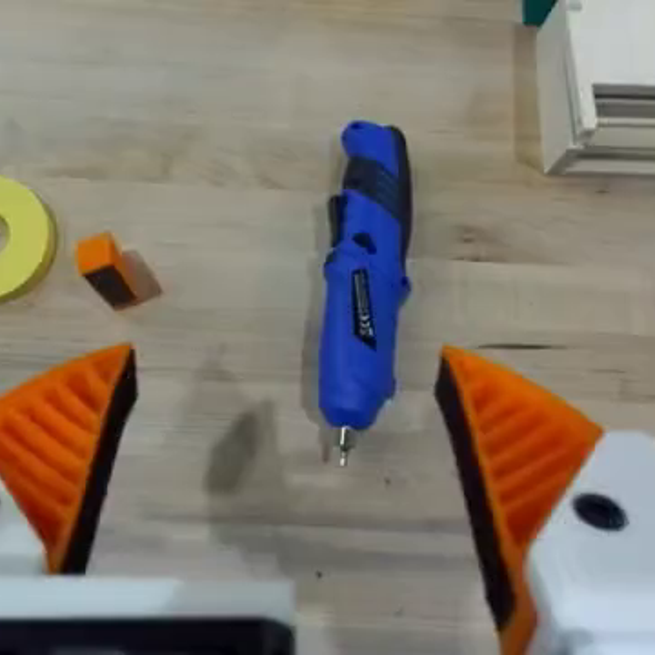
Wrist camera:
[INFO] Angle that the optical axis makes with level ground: 77 deg
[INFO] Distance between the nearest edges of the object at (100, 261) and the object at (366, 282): 115 millimetres
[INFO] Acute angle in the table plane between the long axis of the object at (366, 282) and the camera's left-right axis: 86 deg
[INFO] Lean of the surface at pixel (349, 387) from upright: 77 deg
